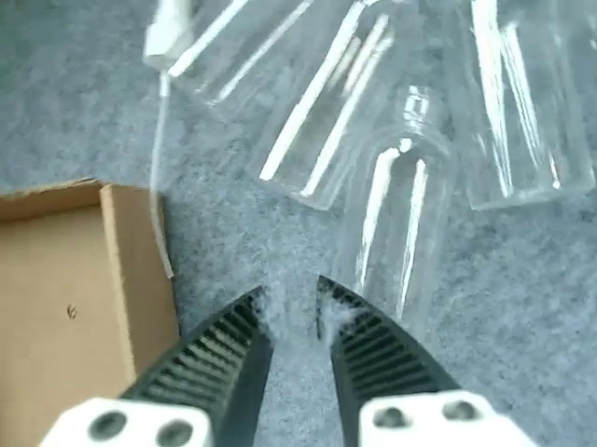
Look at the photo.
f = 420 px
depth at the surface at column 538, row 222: 176 millimeters
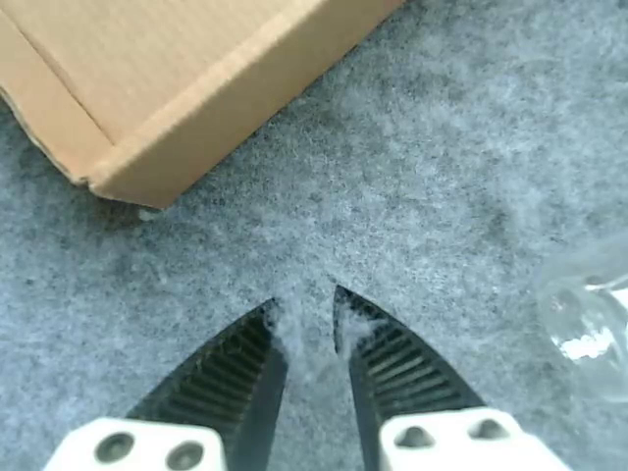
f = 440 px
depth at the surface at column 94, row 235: 136 millimeters
